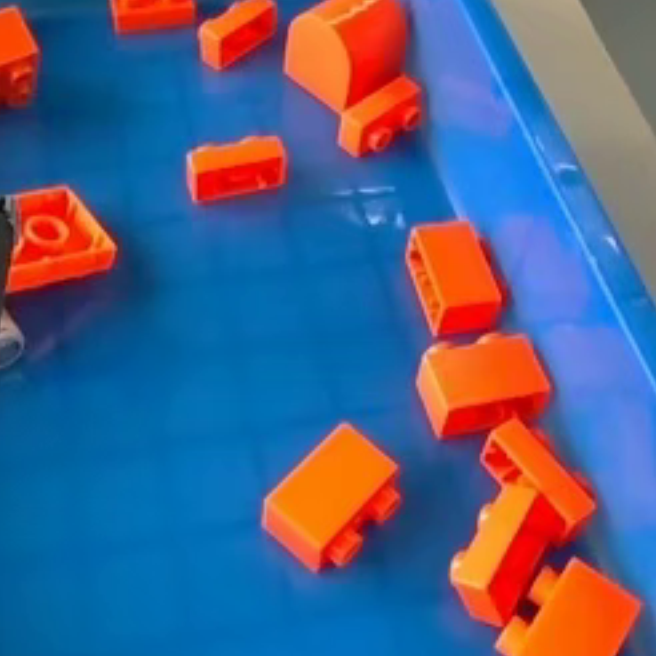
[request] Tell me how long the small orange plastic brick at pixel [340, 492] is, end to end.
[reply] 32 millimetres
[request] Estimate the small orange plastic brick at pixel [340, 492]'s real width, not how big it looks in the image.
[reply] 21 millimetres
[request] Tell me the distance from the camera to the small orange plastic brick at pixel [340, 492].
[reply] 252 millimetres
